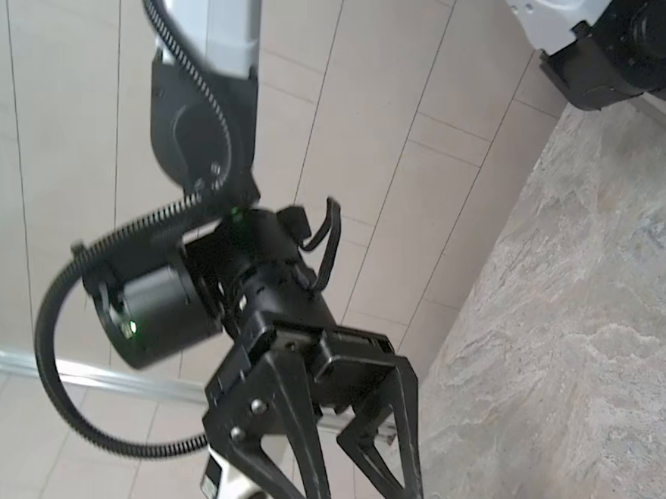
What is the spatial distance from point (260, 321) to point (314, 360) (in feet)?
0.12

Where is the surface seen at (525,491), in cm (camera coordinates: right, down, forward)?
(21.9, 25.6, 51.7)

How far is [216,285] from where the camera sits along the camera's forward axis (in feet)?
1.10

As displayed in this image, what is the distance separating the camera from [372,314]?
3.004 ft

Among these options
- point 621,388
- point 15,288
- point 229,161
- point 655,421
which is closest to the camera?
point 229,161

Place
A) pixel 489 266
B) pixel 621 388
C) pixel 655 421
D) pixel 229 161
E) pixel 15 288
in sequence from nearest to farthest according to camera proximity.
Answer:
pixel 229 161, pixel 655 421, pixel 621 388, pixel 489 266, pixel 15 288

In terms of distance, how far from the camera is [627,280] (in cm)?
46.2

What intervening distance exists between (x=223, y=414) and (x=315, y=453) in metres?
0.05

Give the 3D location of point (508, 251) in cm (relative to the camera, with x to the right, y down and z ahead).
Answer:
(25.5, 0.5, 72.0)

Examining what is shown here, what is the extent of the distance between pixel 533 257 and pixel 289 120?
0.38 meters

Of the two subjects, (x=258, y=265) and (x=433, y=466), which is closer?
(x=258, y=265)

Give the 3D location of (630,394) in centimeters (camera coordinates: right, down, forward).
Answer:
(26.9, 12.0, 41.3)

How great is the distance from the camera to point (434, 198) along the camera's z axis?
811mm

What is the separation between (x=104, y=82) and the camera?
747 mm

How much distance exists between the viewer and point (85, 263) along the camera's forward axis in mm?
313

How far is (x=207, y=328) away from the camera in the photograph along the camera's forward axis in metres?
0.33

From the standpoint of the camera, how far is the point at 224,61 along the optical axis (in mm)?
320

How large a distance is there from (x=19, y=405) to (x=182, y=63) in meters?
0.79

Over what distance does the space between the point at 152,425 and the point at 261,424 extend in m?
0.75

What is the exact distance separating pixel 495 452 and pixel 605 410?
0.20m

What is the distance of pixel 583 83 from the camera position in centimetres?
39.0

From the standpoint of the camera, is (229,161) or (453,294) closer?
(229,161)

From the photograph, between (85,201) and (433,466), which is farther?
(85,201)
